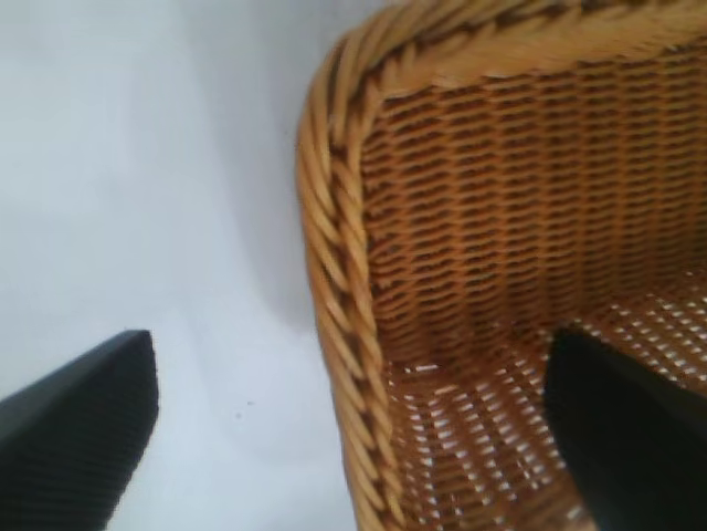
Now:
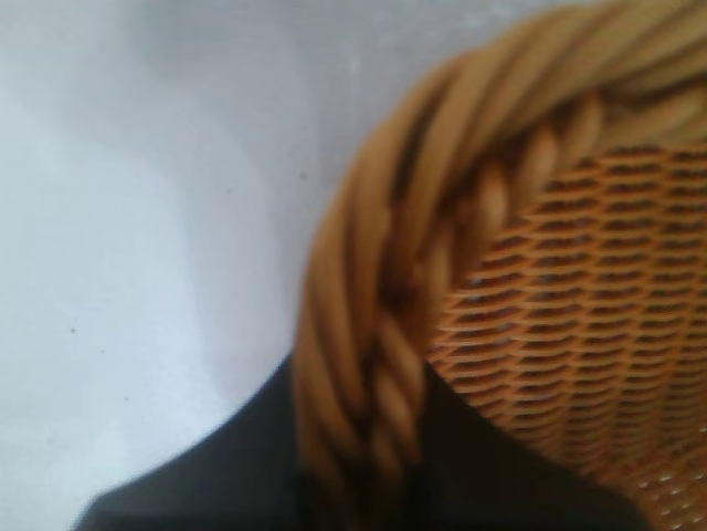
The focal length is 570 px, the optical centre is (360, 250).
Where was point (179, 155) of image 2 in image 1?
[194, 121]
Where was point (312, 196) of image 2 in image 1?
[289, 148]
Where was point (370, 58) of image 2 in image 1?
[323, 46]
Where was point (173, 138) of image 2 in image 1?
[190, 110]
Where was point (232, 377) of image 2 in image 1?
[241, 289]
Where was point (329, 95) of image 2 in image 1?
[296, 74]
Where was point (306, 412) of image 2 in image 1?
on the gripper
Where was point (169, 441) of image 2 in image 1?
[197, 341]
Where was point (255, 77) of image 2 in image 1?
[244, 64]
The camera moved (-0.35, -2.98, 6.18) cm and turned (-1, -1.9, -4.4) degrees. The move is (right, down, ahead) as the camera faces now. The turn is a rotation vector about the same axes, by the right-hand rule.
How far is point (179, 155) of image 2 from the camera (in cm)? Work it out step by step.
In image 1: (194, 121)
Lens distortion: small
With the camera's turn undone = (194, 121) rotated by (1, 1.9, 4.4) degrees = (224, 100)
Parallax in y = 100 - 155 = -55 px
Pixels from centre = 100 - 250 = -150 px
Depth = (focal length * move down - pixels from centre * move ahead) / parallax = (570 * (-2.98) - (-150) * 6.18) / (-55) = (-1698.6 - (-927)) / (-55) = -771.6 / (-55) = 14.0 cm
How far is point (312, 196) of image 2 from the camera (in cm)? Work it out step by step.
In image 1: (289, 148)
Lens distortion: small
With the camera's turn undone = (289, 148) rotated by (1, 1.9, 4.4) degrees = (316, 134)
Parallax in y = 134 - 196 = -62 px
Pixels from centre = 134 - 250 = -116 px
Depth = (focal length * move down - pixels from centre * move ahead) / parallax = (570 * (-2.98) - (-116) * 6.18) / (-62) = (-1698.6 - (-716.88)) / (-62) = -981.72 / (-62) = 15.8 cm
